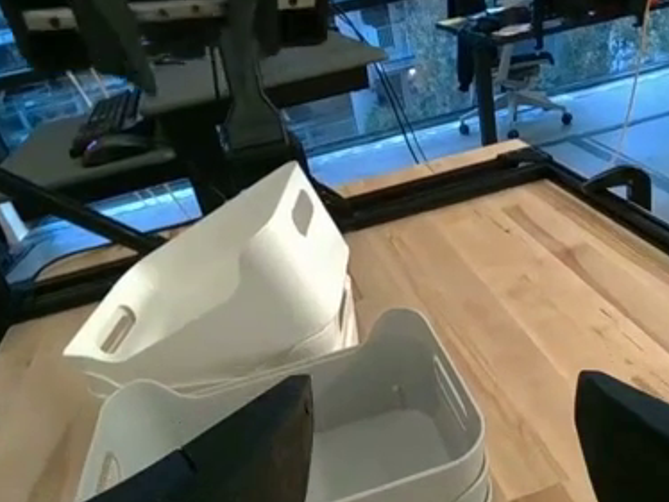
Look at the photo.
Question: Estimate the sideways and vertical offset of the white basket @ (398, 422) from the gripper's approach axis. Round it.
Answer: 1 centimetre to the left, 16 centimetres down

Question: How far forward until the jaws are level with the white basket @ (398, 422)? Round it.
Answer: Around 25 centimetres

